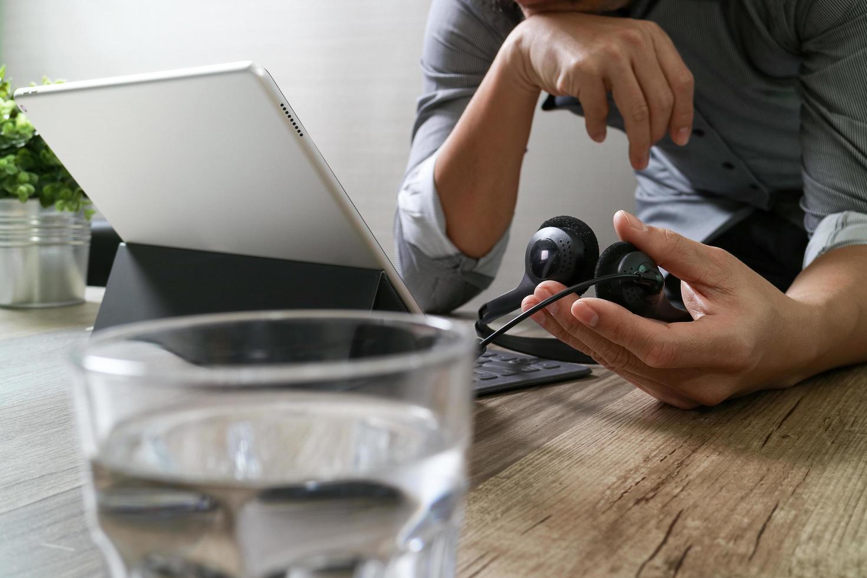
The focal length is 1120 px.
Before I do anything, I need to know how wide the headset ear cushion at 584,238 is.
~4.7 centimetres
How much distance separates the camera from the headset ear cushion at 584,238?
~78.6 centimetres
If I'm looking through this camera, how far away is the digital tablet?
~75.5 centimetres
The black voip headset at 577,271 to the headset ear cushion at 584,238, how far?
~2.4 centimetres
What distance is the black voip headset from the camera at?
~78.3 centimetres
What is the direct line distance between the black smart keyboard at 519,372 and the digital tablet at 206,166?
~26.9 centimetres
